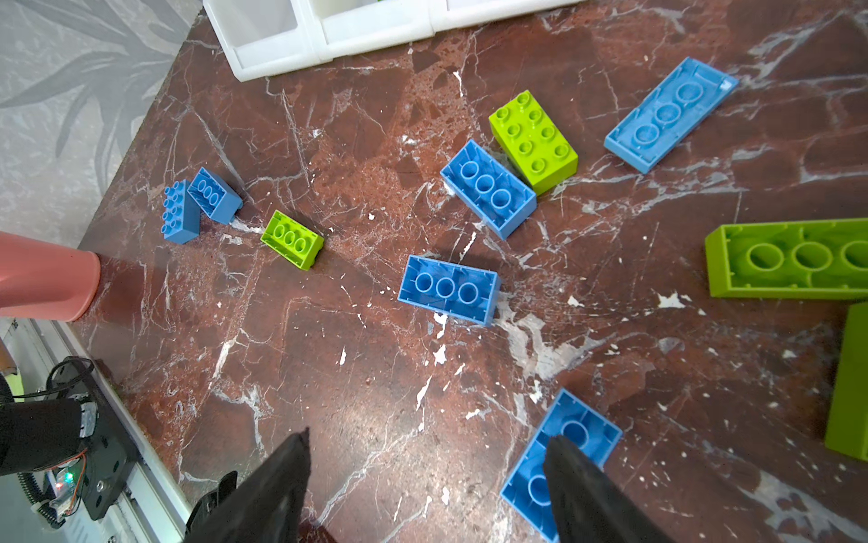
Q1. To crop the blue lego located at <688, 95> out of this picture while leaving the lime green lego located at <529, 136> in, which edge, left or right, should the crop come from?
Options: left | right
A1. right

Q2. If the blue lego located at <688, 95> rolls and bumps the lime green lego located at <529, 136>, does the lime green lego located at <529, 136> get pushed left or right as the camera sees it?
Options: right | left
A2. left

